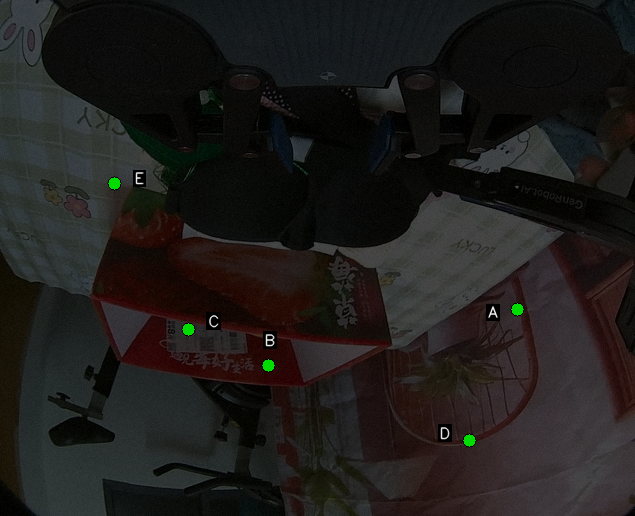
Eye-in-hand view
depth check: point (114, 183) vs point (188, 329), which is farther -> Point (188, 329).
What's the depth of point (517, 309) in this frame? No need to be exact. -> 573 mm.
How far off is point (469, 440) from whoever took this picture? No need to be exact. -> 510 mm.
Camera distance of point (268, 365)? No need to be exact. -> 445 mm.
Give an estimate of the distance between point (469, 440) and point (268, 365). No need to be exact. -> 496 mm.
